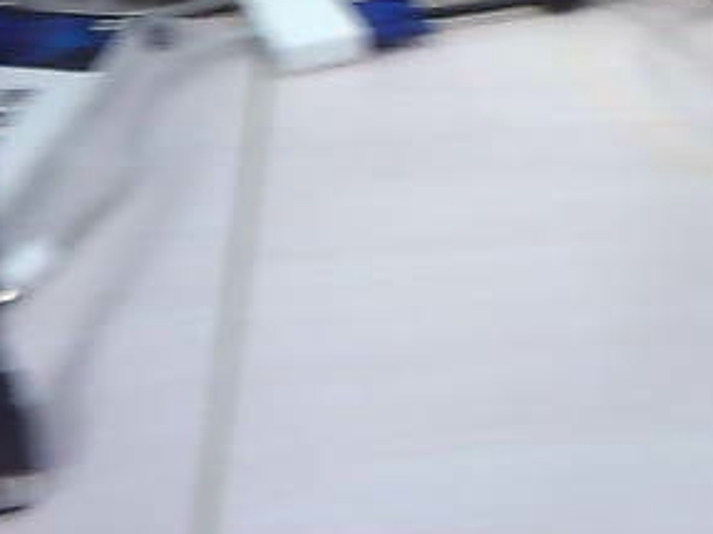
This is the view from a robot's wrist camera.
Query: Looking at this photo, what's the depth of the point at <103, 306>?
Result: 37.9cm
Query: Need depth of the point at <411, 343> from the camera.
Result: 35.6cm
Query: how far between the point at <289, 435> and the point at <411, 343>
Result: 4.9cm
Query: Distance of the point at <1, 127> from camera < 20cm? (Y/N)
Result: N
